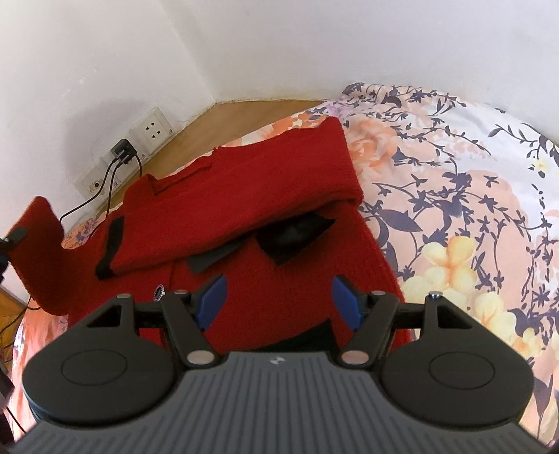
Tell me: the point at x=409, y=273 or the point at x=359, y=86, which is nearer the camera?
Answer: the point at x=409, y=273
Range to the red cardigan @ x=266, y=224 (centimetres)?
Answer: 26.2 centimetres
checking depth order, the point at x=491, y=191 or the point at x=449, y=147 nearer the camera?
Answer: the point at x=491, y=191
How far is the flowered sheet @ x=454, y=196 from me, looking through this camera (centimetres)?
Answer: 21.3 centimetres
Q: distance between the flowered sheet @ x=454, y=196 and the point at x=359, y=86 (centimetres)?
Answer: 23.8 centimetres
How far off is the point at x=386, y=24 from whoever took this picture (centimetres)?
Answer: 25.8 centimetres
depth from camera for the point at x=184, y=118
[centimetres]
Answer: 62.2 centimetres
